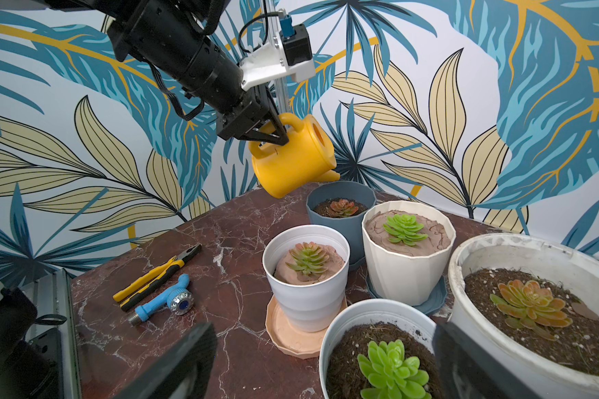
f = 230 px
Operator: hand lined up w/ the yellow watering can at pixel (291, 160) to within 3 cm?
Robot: no
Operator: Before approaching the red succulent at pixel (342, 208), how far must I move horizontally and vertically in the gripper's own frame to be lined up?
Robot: 3.5 cm right, 12.5 cm down
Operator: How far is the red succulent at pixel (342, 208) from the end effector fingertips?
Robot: 36.3 cm
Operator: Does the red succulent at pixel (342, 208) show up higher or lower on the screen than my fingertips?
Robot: higher
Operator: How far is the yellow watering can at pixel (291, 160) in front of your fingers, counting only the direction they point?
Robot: 29.7 cm
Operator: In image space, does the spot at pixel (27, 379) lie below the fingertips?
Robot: yes
